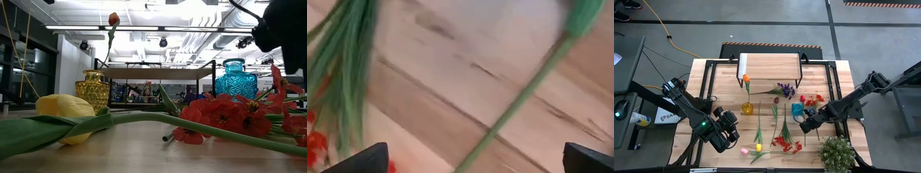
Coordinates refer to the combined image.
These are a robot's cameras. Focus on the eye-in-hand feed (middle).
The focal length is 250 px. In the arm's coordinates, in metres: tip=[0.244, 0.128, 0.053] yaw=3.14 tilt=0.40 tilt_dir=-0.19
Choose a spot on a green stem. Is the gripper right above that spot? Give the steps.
Green stem: pixel (496, 127)
Going straight down, the gripper lands at: (508, 112)
Offset right in the image ≈ -0.007 m
Offset up in the image ≈ -0.012 m
Image right, in the arm's axes = (cos(yaw), sin(yaw)) = (cos(3.14), sin(3.14)) = (-1.000, 0.002)
Image up, in the arm's axes = (-sin(yaw), cos(yaw)) = (-0.002, -1.000)
Move = offset right × image right + offset up × image up = -0.007 × (-1.000, 0.002) + (-0.012) × (-0.002, -1.000) = (0.007, 0.012) m
New position = tip + move = (0.244, 0.128) + (0.007, 0.012) = (0.251, 0.140) m
Length of the move = √(0.007² + 0.012²) = 0.014 m
Lined up (within 0.02 m)? 0.014 < 0.02, so yes
